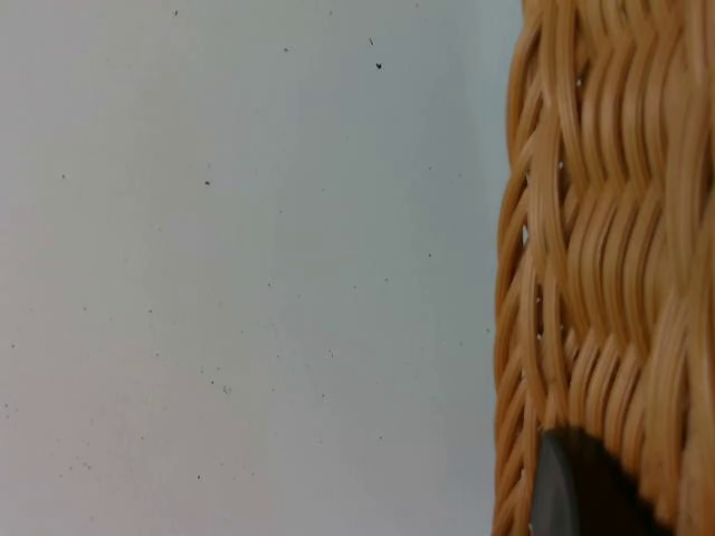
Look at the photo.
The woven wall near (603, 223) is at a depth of 0.107m.
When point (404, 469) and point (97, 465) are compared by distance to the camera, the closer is point (97, 465).
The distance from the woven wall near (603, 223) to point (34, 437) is 0.213m.
